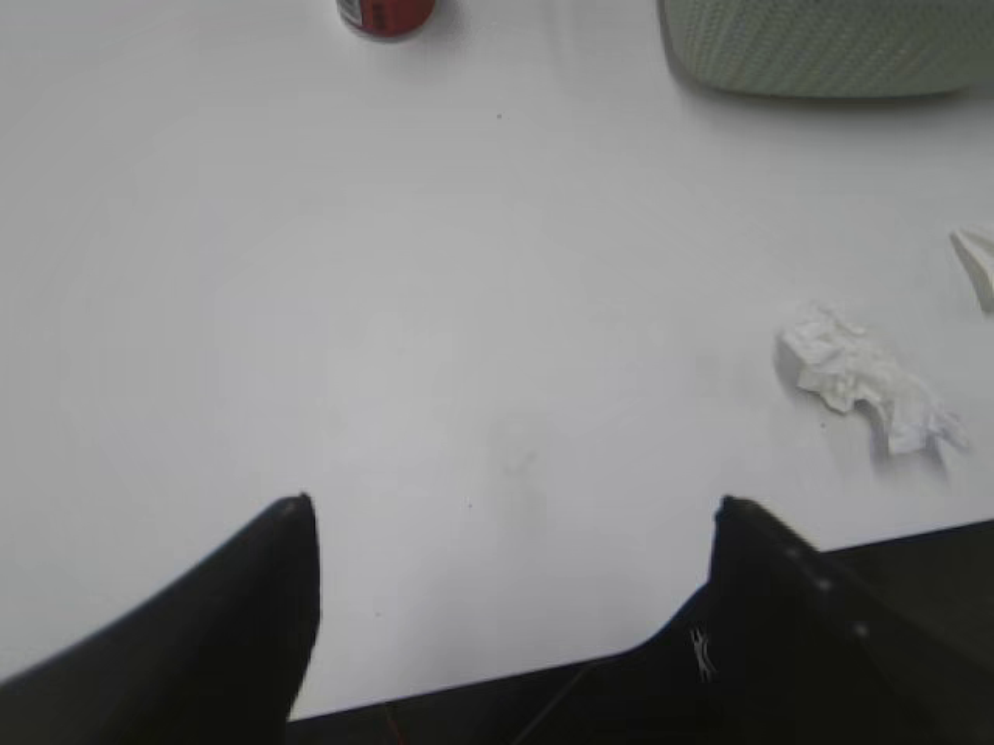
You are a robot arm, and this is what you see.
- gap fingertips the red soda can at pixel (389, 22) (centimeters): 36.9
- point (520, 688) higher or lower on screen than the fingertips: lower
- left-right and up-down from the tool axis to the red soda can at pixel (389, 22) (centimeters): left 6.5 and up 9.4
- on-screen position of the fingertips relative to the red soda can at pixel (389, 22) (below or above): below
